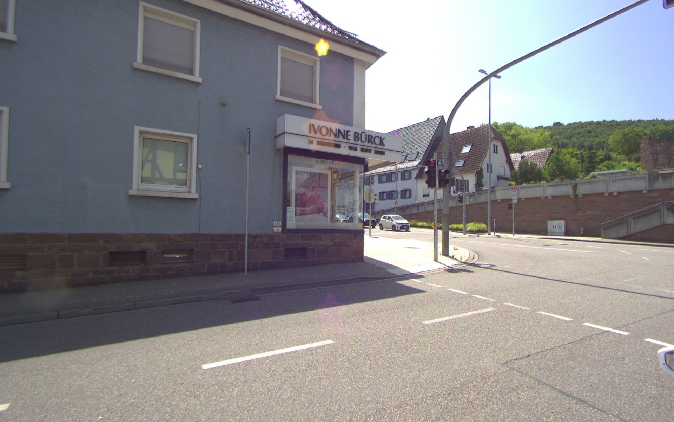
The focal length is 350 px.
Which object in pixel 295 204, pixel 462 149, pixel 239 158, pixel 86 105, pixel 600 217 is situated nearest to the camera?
pixel 86 105

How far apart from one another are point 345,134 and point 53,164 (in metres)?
6.67

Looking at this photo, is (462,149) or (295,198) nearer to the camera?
(295,198)

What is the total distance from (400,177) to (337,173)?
4545 cm

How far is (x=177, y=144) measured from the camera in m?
8.29

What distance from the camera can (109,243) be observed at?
7289 millimetres

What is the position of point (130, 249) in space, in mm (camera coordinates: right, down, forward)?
(-4671, 760, 7713)

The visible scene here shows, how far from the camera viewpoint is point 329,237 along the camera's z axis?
33.5 feet

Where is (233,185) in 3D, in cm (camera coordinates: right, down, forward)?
(-269, -69, 878)

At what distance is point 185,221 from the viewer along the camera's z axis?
8146 mm

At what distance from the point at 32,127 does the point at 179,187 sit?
283 cm

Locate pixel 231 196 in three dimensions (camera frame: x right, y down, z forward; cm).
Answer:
(-274, -41, 875)

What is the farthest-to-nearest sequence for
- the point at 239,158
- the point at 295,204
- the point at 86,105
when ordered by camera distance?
the point at 295,204
the point at 239,158
the point at 86,105

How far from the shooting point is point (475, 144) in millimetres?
46918

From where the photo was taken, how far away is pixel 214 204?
28.0 ft

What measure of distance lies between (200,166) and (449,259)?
8.17 meters

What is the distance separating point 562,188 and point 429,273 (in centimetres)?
2928

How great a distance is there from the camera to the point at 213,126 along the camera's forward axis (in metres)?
8.54

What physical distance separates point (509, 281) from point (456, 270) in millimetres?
1601

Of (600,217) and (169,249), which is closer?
(169,249)

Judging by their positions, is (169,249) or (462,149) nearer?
(169,249)

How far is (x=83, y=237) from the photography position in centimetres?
708

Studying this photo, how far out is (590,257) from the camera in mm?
12080
